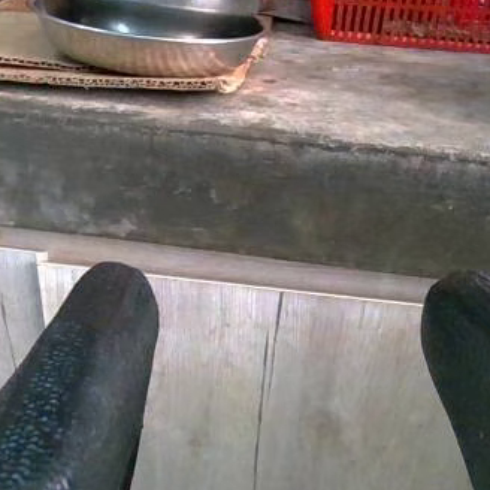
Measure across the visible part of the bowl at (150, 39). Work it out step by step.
True size ≈ 13.0 cm
Opposite edges: (41, 25), (250, 53)
Size in pixels = √((250 - 41)² + (53 - 25)²) = 211 px
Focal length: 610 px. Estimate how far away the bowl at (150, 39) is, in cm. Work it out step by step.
Depth = focal length · true size / size in pixels = 610 · 13.0 / 211 = 37.6 cm
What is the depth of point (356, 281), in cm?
34.7
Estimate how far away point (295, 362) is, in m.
0.375
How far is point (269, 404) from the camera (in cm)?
39.3
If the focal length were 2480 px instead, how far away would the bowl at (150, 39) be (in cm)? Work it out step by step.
Depth = focal length · true size / size in pixels = 2480 · 13.0 / 211 = 152.8 cm
